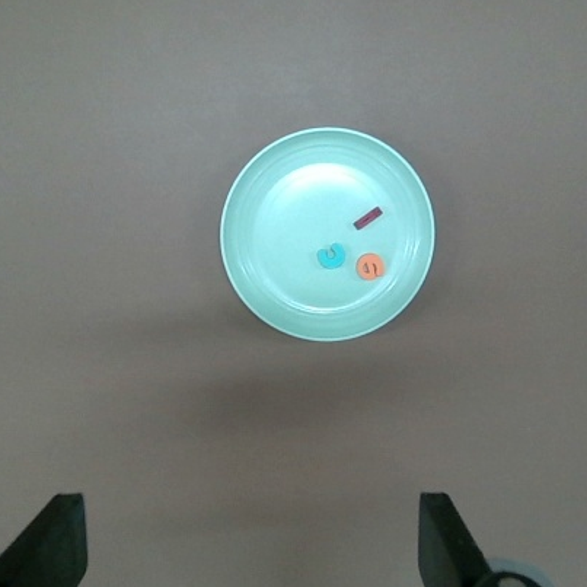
### Alignment to the green plate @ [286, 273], two components please: lateral and vertical. Answer in a sentence.
In the wrist camera view, aligning the jaws with the green plate takes a move of 0.6 cm to the right and 4.6 cm up.

### How far is the green plate beyond where the jaws currently end, along the gripper axis? Answer in a sentence.
Counting only the direction the gripper points, the green plate is ahead of the jaw tips by 38.9 cm.

